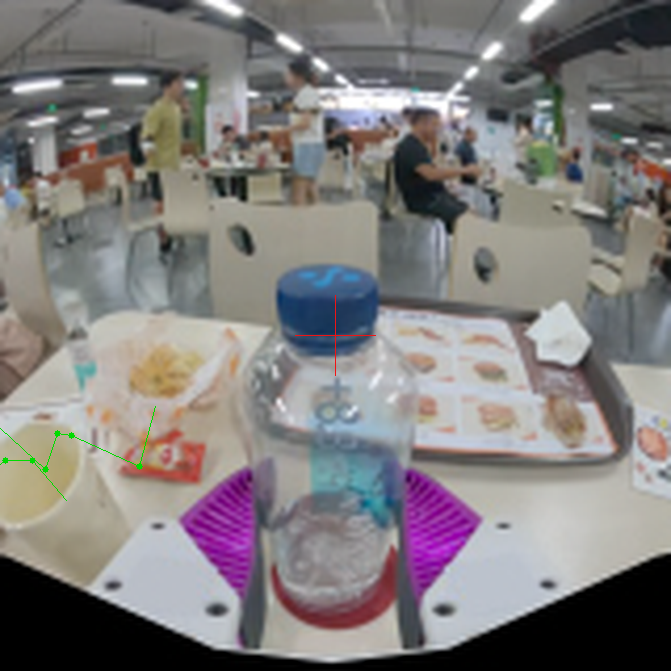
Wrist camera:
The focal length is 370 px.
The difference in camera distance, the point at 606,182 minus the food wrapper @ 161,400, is 4.44 meters.
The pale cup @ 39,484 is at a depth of 0.18 meters.
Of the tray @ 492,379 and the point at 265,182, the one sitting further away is the point at 265,182.
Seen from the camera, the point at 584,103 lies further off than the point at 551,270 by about 3.69 meters.
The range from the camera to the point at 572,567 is 0.19 meters.
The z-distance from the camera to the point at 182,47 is 4.44 meters.
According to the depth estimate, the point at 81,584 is 0.16 meters from the camera.
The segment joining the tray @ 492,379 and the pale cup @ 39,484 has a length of 0.45 meters.
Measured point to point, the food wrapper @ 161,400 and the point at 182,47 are 7.01 meters apart.
